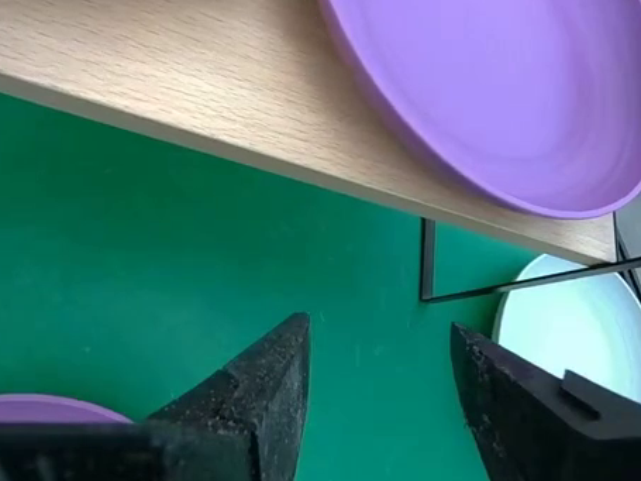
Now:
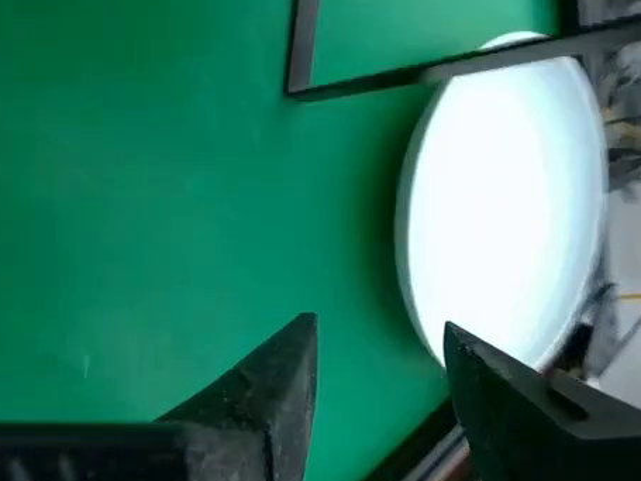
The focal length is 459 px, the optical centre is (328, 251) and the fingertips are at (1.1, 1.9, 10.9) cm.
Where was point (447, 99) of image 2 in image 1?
[515, 294]
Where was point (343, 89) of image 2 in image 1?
[453, 297]
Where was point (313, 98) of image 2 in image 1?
[437, 301]
